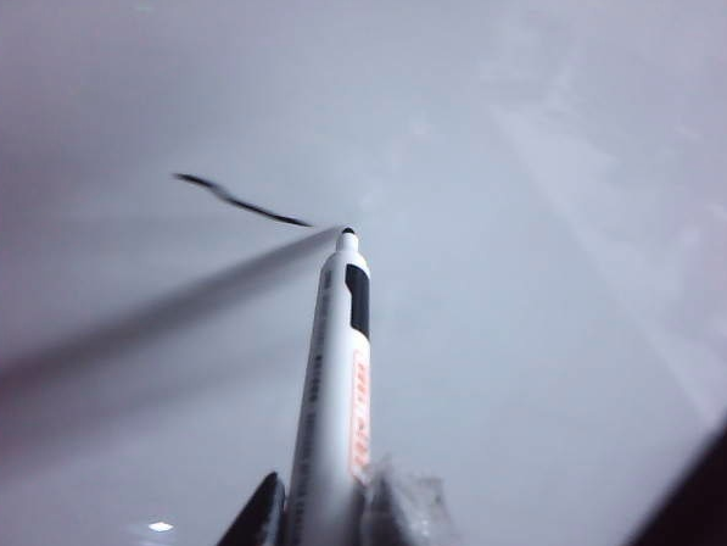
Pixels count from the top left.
The distance from the camera to the surface at (79,34) is 16.7 centimeters.
Seen from the camera, the surface at (452,414) lies at a depth of 22.8 centimeters.
When the surface at (246,31) and the surface at (287,218) are compared by camera distance, the farther is the surface at (287,218).
Looking at the surface at (415,460) and the surface at (469,43), the one further back is the surface at (415,460).
Measured point to point, the surface at (452,414) and the surface at (246,31) are 16.1 centimeters apart.
The real-world distance between the surface at (287,218) and the surface at (415,460) is approximately 12.4 centimeters.
The real-world distance between the surface at (350,436) and the surface at (79,34) is approximately 14.7 centimeters.
